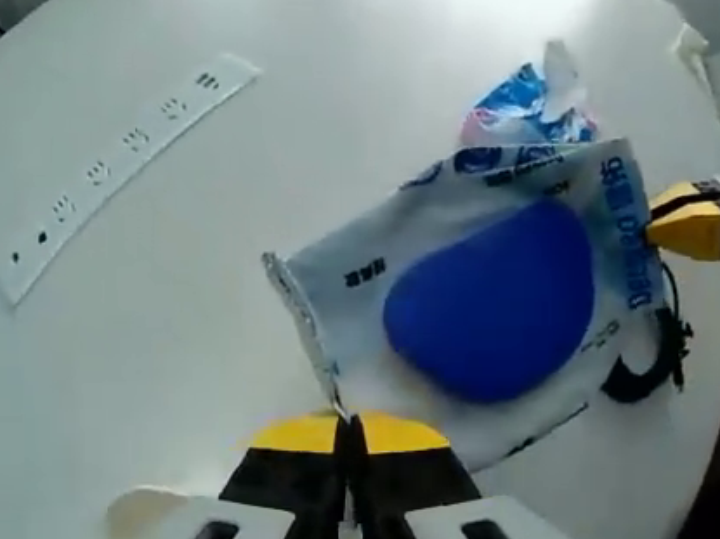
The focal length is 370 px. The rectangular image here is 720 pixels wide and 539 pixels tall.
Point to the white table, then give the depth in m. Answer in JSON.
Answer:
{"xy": [264, 25], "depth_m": 0.330}

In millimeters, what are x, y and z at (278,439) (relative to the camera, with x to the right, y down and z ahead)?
(-22, 46, 90)

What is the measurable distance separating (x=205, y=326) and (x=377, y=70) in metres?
0.264

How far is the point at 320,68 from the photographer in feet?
0.999

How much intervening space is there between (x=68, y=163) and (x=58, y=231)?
76mm

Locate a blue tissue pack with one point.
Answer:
[524,108]

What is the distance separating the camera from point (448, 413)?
0.142 meters

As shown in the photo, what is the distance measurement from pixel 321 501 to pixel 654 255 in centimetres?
20.3

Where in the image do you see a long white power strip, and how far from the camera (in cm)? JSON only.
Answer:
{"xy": [125, 172], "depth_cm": 26.4}

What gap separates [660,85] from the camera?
0.345 metres

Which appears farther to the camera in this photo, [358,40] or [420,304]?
[358,40]

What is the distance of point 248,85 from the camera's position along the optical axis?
0.296 meters

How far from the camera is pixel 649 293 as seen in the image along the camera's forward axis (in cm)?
16.3

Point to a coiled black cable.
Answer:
[646,363]

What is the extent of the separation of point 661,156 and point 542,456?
1.119 ft

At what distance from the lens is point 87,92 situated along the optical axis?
30.0 centimetres

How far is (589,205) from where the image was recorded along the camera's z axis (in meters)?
0.157

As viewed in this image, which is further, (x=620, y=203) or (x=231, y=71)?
(x=231, y=71)

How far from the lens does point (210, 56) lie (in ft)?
1.023

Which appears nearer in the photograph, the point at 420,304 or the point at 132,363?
the point at 420,304

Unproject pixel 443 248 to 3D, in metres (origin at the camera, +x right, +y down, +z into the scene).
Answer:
(0.034, -0.008, 0.147)
